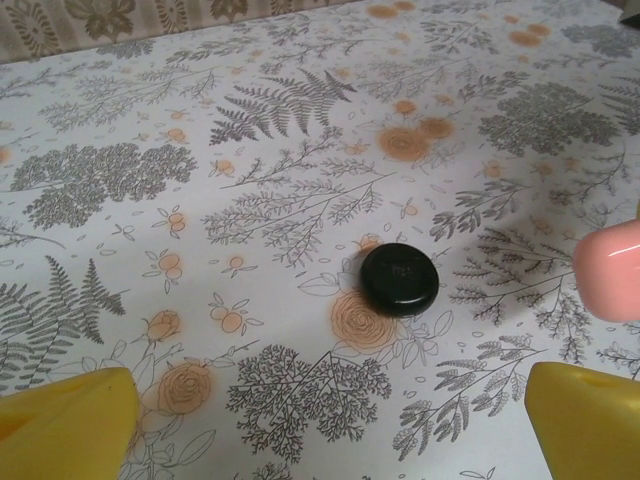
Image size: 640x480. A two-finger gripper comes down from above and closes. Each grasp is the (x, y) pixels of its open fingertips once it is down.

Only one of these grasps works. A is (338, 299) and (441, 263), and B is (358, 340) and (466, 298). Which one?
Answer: A

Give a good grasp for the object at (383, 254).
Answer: [[345, 265], [450, 308]]

